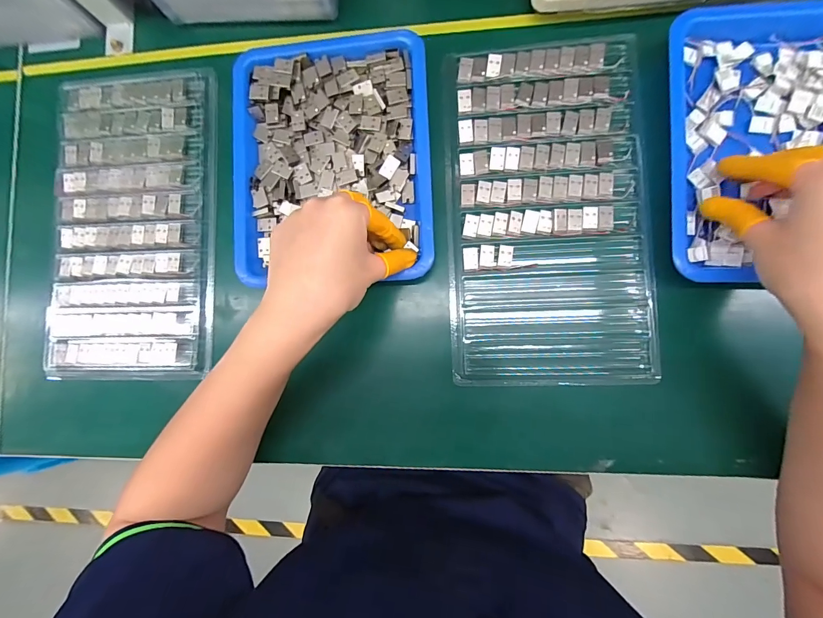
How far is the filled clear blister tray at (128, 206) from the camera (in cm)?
34.8
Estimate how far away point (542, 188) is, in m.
0.305
